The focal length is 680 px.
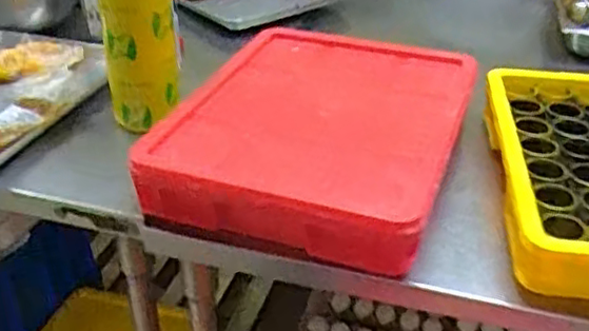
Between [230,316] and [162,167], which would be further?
[230,316]

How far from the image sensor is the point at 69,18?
144.9cm

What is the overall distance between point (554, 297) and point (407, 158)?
0.236 metres

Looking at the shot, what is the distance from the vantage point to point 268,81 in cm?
106.7

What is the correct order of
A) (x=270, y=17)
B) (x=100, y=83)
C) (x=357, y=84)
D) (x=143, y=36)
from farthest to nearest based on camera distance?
(x=270, y=17) → (x=100, y=83) → (x=357, y=84) → (x=143, y=36)

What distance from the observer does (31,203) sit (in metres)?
0.924

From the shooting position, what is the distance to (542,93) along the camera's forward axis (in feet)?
3.405

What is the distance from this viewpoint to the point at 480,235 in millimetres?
851

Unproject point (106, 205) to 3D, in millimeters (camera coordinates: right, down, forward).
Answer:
(-248, 52, 896)

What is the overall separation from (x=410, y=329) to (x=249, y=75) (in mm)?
690

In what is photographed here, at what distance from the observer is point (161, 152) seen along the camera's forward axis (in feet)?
2.828

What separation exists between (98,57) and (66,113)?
0.637 ft

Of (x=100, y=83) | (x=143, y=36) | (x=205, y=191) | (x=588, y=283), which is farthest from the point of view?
(x=100, y=83)

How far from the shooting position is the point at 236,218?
813 millimetres

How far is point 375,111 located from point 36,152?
513 millimetres

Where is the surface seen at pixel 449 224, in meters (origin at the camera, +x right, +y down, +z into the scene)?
(0.197, 0.074, 0.861)

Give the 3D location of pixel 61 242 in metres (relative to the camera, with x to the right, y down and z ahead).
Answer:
(-0.535, 0.178, 1.558)

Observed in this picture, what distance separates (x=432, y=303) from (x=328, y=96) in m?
0.373

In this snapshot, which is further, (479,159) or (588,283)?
(479,159)

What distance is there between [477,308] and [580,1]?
100.1 centimetres

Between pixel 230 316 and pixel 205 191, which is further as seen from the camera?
pixel 230 316

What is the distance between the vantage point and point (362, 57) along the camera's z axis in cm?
113.4

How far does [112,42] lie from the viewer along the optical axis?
1.009 m
